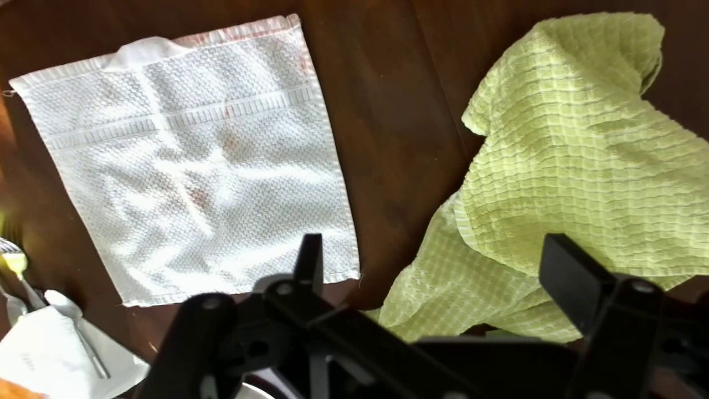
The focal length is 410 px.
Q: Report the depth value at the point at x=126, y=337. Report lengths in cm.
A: 52.5 centimeters
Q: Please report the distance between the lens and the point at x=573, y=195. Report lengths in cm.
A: 32.3 centimeters
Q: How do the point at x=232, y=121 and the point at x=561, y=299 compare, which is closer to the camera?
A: the point at x=561, y=299
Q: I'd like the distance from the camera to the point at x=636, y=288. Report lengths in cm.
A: 11.5 centimeters
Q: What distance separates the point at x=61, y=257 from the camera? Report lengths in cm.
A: 47.5 centimeters
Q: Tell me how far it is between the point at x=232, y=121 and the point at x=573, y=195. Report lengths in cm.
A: 30.3 centimeters
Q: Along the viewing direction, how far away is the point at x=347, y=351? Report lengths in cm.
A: 8.4 centimeters
